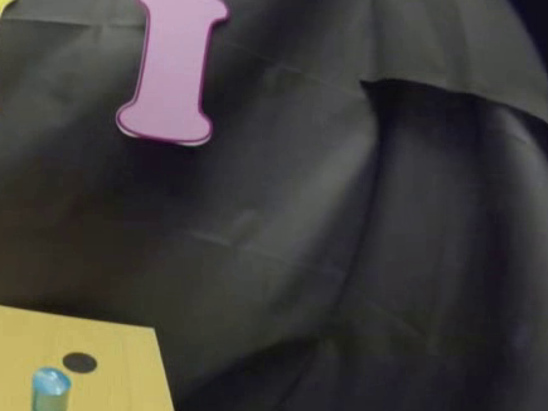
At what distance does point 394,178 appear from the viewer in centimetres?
83.2

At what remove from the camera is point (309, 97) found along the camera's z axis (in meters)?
0.777

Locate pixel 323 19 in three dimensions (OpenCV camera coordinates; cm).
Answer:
(15.3, -45.2, 77.9)

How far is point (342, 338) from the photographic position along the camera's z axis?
829mm

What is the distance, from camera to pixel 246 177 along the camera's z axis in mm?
736

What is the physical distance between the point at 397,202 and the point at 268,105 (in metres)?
0.338

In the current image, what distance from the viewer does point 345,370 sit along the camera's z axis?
2.609 ft

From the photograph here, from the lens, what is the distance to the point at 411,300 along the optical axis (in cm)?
74.0

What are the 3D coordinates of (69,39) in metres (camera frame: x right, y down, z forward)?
(-0.300, -0.333, 0.552)

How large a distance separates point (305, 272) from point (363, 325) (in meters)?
0.182

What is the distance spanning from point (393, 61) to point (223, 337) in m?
0.762

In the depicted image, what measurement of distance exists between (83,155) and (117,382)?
421 millimetres

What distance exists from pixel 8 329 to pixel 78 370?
169mm

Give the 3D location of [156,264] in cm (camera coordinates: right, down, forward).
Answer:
(-21.2, 12.1, 69.0)

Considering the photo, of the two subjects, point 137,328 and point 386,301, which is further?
point 386,301

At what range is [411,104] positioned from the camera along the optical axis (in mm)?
816

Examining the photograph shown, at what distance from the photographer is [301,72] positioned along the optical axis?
765mm

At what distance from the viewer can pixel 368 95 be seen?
843mm

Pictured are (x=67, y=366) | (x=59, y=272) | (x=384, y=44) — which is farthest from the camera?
(x=384, y=44)

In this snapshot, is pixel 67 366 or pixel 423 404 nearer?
pixel 67 366

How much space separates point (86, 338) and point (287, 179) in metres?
0.506

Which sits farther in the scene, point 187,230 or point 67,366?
point 187,230

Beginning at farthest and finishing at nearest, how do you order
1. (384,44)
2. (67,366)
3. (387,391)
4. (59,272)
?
(384,44), (387,391), (59,272), (67,366)
